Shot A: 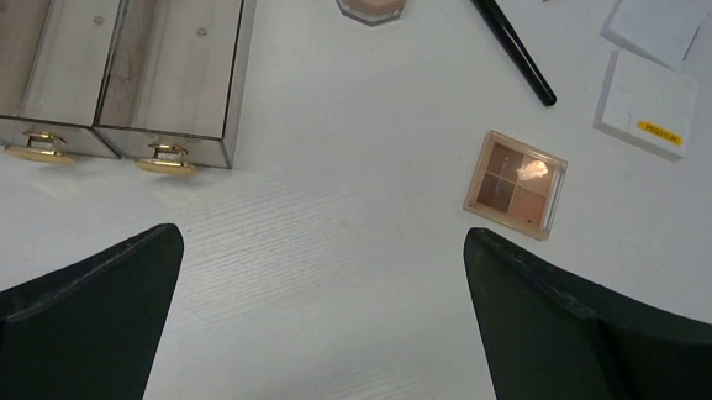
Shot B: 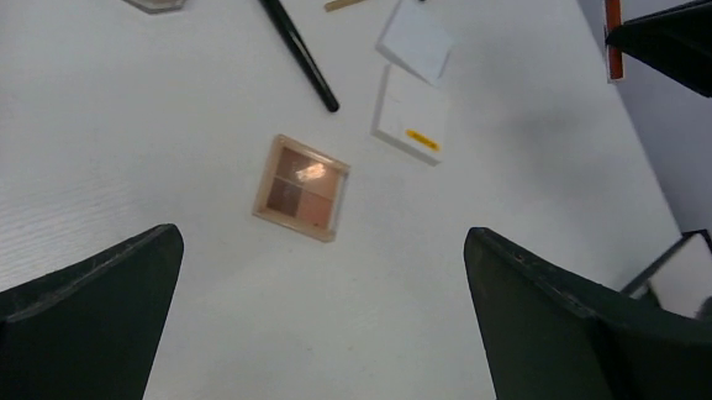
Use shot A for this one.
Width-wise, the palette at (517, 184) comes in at 2.7 inches.
